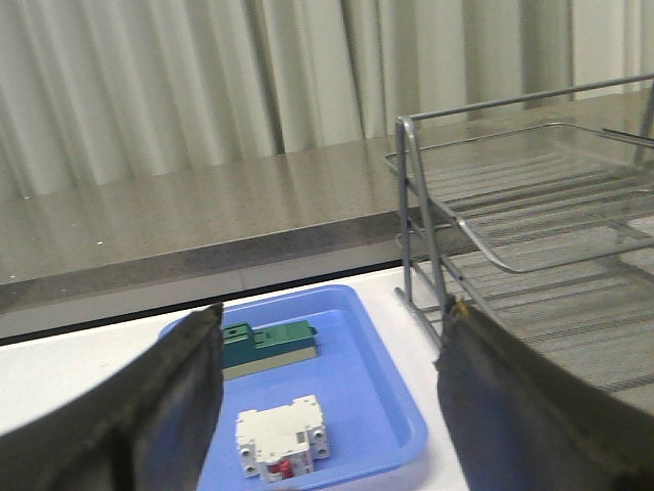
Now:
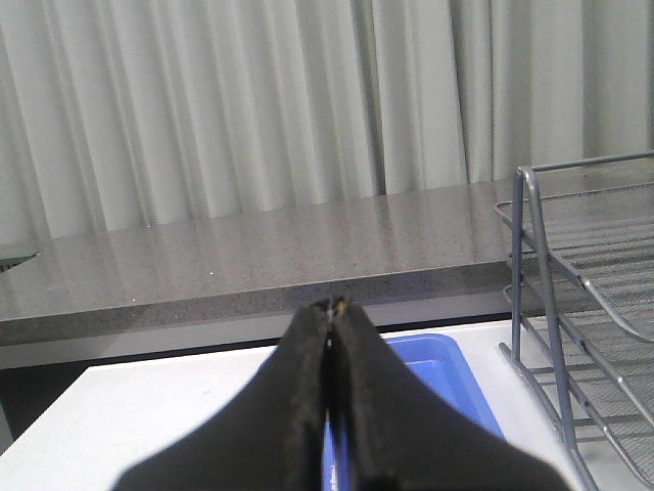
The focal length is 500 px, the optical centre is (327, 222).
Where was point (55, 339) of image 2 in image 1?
out of view
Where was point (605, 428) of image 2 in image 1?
hidden
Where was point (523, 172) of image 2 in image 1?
[403, 121]
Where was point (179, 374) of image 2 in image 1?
[72, 351]
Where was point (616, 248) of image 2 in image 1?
[491, 191]
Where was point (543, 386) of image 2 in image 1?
[432, 323]
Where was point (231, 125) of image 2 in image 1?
[112, 83]
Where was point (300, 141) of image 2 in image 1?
[192, 100]
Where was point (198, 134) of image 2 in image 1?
[75, 94]
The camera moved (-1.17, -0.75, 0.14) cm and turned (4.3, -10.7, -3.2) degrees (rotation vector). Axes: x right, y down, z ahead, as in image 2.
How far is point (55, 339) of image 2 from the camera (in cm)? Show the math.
Match in image 1: out of view, so can't triangulate
Estimated depth ≈ 80.3 cm
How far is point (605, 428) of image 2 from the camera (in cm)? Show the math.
Match in image 1: hidden, so can't triangulate
Estimated depth ≈ 40.9 cm
